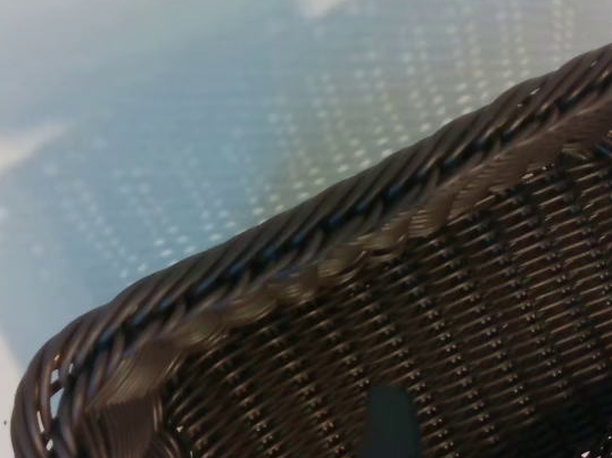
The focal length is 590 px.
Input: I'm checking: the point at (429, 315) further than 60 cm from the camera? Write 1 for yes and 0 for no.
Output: 0
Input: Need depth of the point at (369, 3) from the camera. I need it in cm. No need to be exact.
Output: I'd estimate 34 cm.
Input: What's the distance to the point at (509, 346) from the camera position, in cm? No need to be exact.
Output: Approximately 32 cm.
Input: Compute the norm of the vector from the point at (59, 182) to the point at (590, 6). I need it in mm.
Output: Somewhere around 331 mm.
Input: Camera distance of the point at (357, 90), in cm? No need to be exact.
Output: Its depth is about 33 cm.
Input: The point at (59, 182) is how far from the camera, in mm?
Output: I'd estimate 285 mm.
